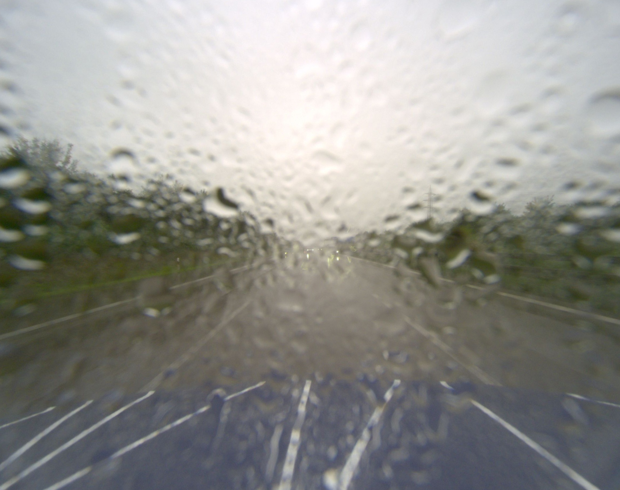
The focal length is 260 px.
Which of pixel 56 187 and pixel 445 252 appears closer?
pixel 445 252

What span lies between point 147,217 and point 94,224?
323 inches

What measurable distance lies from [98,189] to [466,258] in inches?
1022

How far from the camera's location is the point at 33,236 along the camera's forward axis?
45.1 feet

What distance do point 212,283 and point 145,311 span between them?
17.3 ft

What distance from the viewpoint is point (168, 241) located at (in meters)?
24.8

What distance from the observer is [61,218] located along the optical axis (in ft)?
53.5

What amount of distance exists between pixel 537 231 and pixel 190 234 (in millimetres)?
47974

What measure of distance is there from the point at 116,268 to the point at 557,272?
73.1ft

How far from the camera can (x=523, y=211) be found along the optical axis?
39.0 meters

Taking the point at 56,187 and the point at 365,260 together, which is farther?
the point at 365,260

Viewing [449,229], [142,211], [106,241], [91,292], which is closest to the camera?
[91,292]

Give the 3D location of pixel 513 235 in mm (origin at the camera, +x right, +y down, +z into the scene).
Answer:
(32717, -1525, 42245)

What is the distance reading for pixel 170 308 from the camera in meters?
7.58

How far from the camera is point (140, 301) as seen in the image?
8758 mm

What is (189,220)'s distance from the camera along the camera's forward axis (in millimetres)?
40757

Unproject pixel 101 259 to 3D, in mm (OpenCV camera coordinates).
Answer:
(-13796, 941, 17262)

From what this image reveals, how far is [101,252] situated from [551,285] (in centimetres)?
2372

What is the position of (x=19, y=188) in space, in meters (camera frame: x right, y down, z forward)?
(-15.84, -3.08, 14.30)

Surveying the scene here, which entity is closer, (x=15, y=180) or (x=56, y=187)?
(x=15, y=180)

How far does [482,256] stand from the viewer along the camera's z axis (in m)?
10.9

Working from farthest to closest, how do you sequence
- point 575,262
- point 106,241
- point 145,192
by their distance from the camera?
point 145,192, point 106,241, point 575,262

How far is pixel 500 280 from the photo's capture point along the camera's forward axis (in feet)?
29.9
